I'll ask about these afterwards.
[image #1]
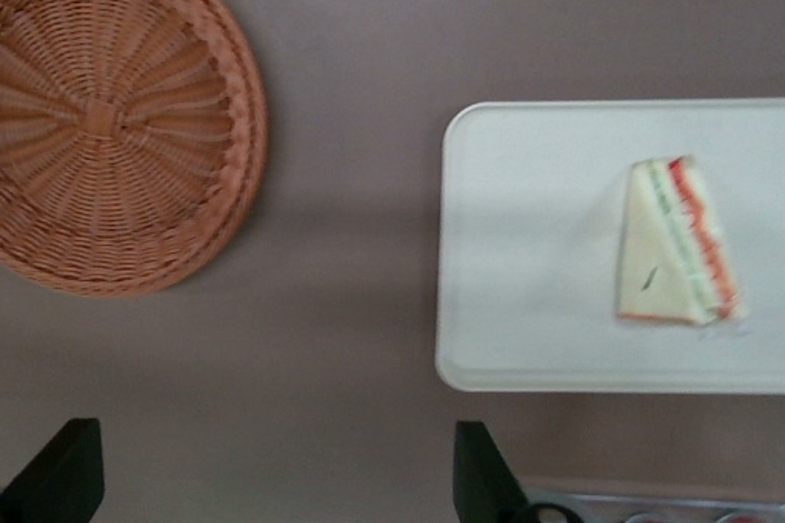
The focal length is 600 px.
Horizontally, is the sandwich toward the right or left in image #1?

Right.

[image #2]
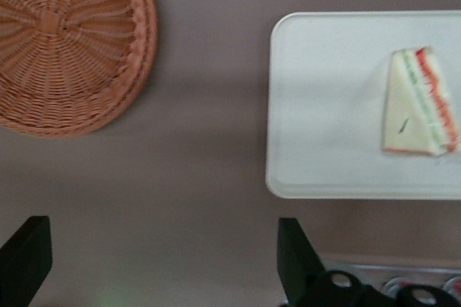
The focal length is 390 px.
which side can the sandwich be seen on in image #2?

Right.

